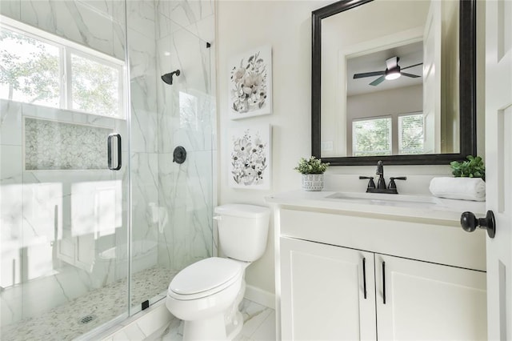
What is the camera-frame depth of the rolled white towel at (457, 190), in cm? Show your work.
Edge pixels: (429, 188), (485, 190)
True size across the view ~ 23.3 cm
Size in pixels = sqrt((485 - 429)**2 + (190 - 188)**2) = 56 px
Focal length ~ 220 px
Distance from the camera = focal length * true size / size in pixels = 220 * 23.3 / 56 = 91.5 cm
